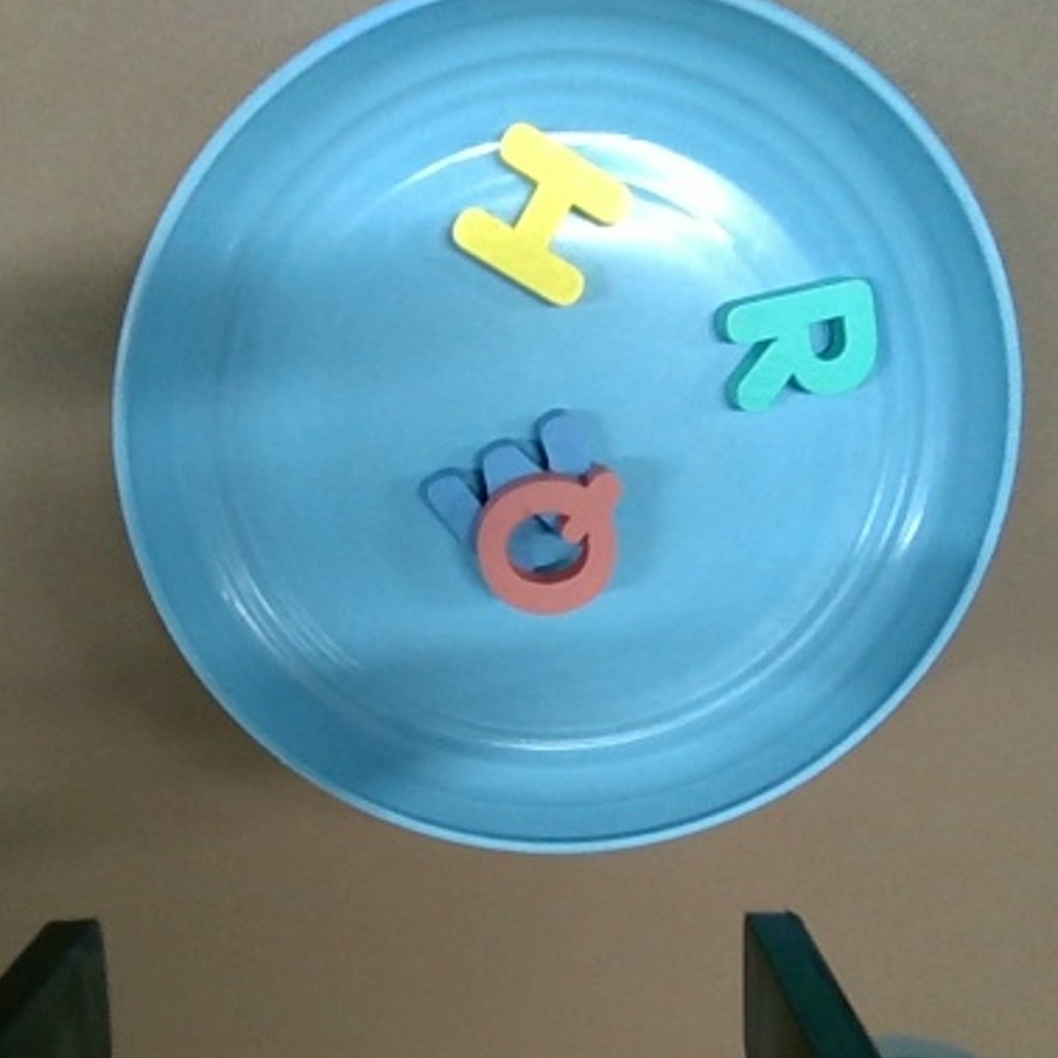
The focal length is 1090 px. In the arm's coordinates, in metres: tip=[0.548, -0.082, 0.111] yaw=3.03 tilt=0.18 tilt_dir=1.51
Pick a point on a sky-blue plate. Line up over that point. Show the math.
Sky-blue plate: at (267, 673)
Where the gripper would land: (445, 647)
Error right in the picture ≈ -0.042 m
Error up in the picture ≈ -0.002 m
Picture right, in the arm's axes = (cos(yaw), sin(yaw)) = (cos(3.03), sin(3.03)) = (-0.994, 0.111)
Picture up, in the arm's axes = (-sin(yaw), cos(yaw)) = (-0.111, -0.994)
Move = error right × picture right + error up × picture up = -0.042 × (-0.994, 0.111) + (-0.002) × (-0.111, -0.994) = (0.042, -0.003) m
Target = tip + move = (0.548, -0.082) + (0.042, -0.003) = (0.590, -0.085) m
Length of the move = √(0.042² + (-0.003)²) = 0.042 m
Already lined up (within 0.02 m)? 0.042 ≥ 0.02, so no
